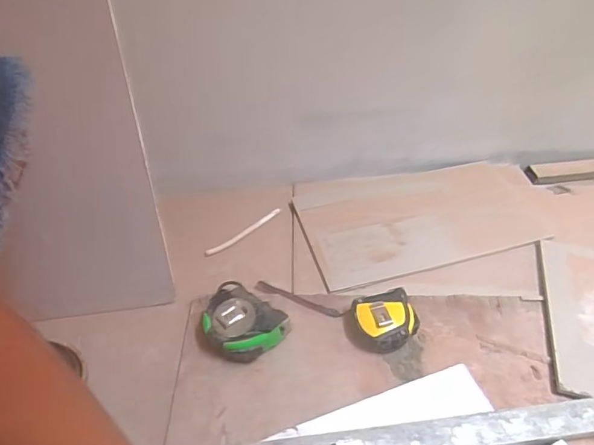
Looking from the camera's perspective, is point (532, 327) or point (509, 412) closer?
point (509, 412)

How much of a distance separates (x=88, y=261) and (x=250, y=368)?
0.797 ft

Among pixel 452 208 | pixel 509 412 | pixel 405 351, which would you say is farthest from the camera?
pixel 452 208

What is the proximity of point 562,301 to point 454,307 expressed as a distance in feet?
0.463

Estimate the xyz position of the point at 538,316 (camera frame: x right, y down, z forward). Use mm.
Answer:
(313, 123, 603)

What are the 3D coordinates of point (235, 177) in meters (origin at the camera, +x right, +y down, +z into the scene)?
(-0.100, -0.073, 0.759)

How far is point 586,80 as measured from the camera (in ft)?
2.298

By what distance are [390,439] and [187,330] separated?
0.918ft

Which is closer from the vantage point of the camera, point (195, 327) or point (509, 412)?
point (509, 412)

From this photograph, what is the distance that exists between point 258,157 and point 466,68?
329 mm

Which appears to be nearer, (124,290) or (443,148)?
(124,290)

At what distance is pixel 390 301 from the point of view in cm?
58.0

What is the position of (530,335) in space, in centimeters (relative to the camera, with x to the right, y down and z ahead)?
(29.5, 14.3, 58.5)

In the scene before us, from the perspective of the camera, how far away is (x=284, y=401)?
526 millimetres

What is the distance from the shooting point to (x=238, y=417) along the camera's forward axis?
514 millimetres

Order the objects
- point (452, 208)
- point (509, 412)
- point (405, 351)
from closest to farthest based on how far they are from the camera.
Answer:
point (509, 412), point (405, 351), point (452, 208)

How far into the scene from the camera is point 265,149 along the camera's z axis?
719mm

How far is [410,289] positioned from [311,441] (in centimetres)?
24.7

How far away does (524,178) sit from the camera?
80.8 centimetres

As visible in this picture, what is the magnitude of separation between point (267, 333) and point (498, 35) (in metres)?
0.483

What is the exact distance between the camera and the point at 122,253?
0.586m

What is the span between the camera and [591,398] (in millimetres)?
505

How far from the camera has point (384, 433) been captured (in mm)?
477
